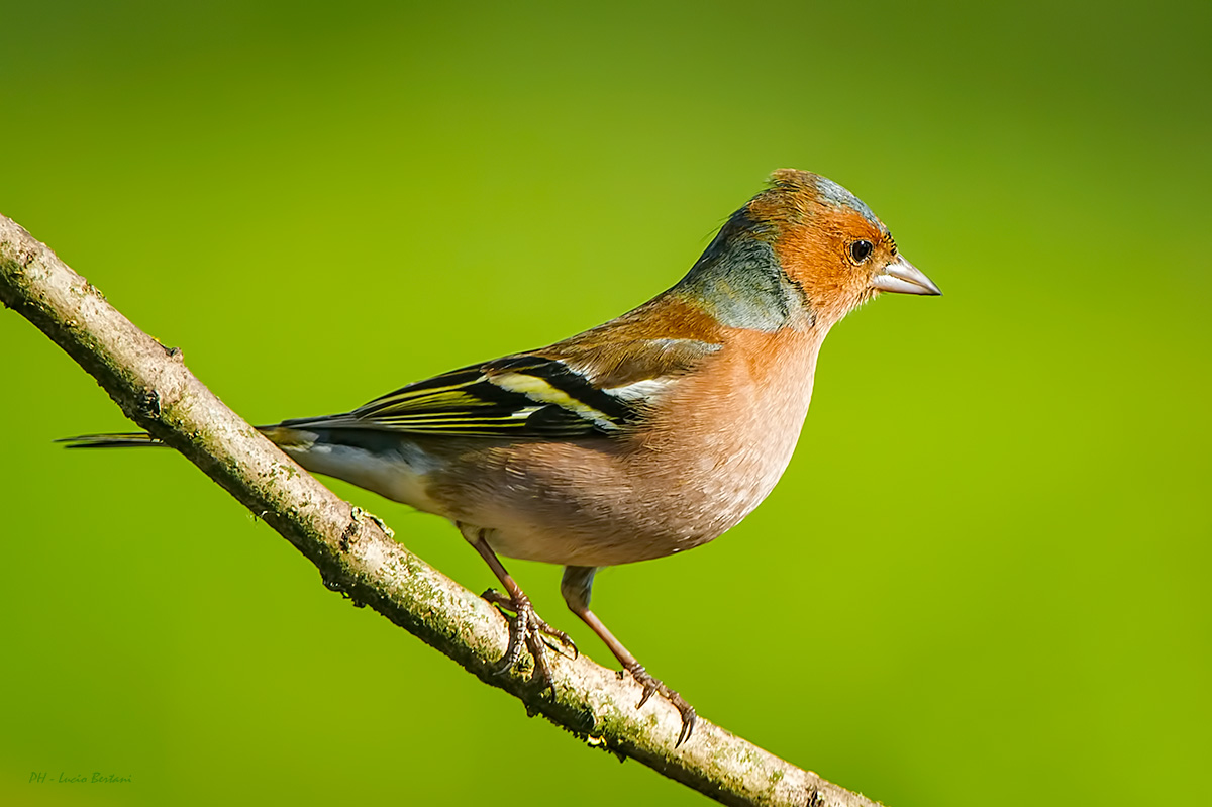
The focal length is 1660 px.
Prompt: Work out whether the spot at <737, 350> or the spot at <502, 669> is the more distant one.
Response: spot at <737, 350>

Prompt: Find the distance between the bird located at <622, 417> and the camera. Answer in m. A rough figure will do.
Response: 0.26

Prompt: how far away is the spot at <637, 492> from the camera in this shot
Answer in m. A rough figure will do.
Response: 0.26

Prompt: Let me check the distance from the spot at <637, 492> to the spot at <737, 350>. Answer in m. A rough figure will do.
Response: 0.03

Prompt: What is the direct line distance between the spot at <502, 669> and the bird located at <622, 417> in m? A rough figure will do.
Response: 0.05

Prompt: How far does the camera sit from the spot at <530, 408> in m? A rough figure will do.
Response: 0.27

